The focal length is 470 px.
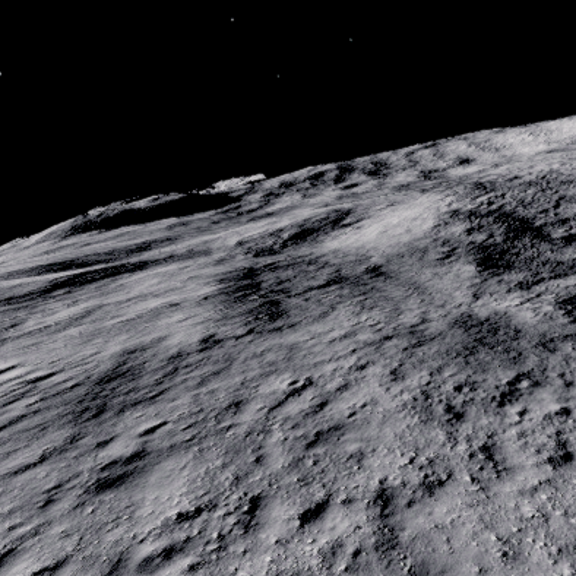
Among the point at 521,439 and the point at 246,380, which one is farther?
the point at 246,380

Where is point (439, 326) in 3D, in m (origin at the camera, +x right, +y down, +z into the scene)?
(4.87, 1.20, 16.05)

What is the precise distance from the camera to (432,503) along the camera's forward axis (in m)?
7.69

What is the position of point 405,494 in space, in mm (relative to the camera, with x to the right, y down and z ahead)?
(1811, 3229, 7972)

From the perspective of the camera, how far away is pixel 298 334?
1745cm

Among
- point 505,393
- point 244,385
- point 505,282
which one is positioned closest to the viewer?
point 505,393

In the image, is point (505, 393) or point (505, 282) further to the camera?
point (505, 282)

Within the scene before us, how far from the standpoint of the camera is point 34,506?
901cm

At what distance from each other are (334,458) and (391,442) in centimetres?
117

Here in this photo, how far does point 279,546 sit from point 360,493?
165 centimetres

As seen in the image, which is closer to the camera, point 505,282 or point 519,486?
point 519,486

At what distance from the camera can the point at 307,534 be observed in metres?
7.37

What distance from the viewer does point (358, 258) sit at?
31.2 m

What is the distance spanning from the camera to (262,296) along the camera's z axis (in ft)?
79.8

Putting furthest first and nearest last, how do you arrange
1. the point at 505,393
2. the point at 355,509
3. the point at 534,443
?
the point at 505,393
the point at 534,443
the point at 355,509

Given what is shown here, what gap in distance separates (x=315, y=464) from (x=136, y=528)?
130 inches

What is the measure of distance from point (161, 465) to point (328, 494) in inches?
144

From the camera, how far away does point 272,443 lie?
10.1 metres

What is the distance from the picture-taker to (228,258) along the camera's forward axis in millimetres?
42916

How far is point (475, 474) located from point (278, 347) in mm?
8805

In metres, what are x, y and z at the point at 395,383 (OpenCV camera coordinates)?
(2.58, 2.30, 12.10)

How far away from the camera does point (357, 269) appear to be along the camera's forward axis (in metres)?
27.6

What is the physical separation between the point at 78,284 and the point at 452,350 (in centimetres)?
3570
